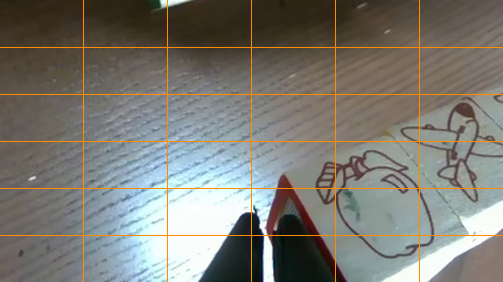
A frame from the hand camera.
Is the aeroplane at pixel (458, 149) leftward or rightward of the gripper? right
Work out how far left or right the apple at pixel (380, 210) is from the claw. right: 2.4cm
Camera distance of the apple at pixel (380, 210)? 8.8cm
